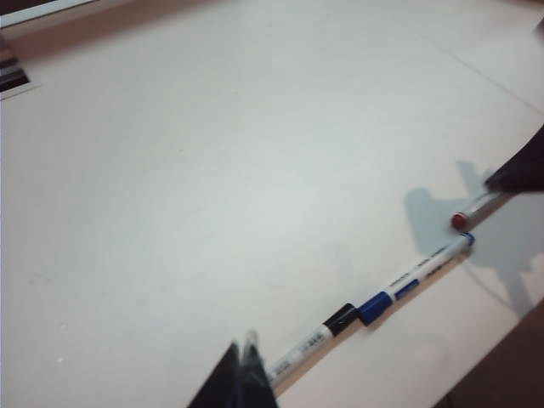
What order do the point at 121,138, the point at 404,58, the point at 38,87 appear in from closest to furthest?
the point at 121,138 → the point at 38,87 → the point at 404,58

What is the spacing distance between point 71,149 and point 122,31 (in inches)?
9.24

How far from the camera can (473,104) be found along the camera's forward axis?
0.511 metres

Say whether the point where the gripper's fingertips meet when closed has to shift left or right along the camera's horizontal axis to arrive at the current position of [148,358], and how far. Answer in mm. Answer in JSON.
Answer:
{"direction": "left", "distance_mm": 98}

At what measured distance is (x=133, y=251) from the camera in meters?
0.373

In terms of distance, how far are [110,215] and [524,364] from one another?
40.6 centimetres

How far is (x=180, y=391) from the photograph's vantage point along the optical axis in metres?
0.305

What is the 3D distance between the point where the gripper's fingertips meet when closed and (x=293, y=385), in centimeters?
24.0

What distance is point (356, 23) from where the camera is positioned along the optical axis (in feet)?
1.999

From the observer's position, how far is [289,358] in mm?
315

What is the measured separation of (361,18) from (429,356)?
1.692ft

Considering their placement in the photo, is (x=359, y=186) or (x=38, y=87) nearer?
(x=359, y=186)

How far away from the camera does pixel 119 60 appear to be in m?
0.535

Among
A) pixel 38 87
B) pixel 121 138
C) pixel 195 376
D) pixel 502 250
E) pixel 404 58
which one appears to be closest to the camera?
pixel 195 376

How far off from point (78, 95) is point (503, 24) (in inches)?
25.57

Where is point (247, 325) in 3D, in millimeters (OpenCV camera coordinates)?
(-27, 105, 336)

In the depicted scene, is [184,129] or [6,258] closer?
[6,258]

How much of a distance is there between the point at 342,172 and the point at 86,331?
297 mm

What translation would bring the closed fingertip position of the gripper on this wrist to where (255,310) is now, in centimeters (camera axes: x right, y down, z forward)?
(-1.2, 5.6, 24.9)

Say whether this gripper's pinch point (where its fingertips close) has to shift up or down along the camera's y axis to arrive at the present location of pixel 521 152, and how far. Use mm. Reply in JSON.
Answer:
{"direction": "up", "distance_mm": 75}

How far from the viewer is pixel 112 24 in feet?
1.916

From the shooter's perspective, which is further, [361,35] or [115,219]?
[361,35]

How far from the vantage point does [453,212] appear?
16.16 inches

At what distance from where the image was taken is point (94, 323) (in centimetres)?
33.3

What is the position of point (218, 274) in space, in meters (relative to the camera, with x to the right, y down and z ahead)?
(-0.057, 0.066, 0.362)

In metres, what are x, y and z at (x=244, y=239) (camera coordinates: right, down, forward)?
(-0.035, 0.034, 0.384)

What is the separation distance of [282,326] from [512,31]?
0.599 metres
